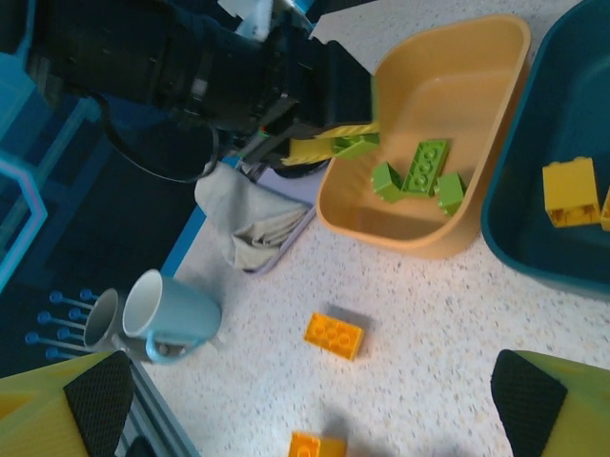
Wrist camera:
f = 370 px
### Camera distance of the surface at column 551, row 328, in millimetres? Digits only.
272

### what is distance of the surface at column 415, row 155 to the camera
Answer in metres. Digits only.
0.399

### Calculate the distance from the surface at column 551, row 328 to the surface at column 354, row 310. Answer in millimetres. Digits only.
174

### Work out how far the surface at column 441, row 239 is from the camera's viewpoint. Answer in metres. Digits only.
0.293

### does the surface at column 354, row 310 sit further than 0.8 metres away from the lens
No.

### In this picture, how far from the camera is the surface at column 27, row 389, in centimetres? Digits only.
7.0

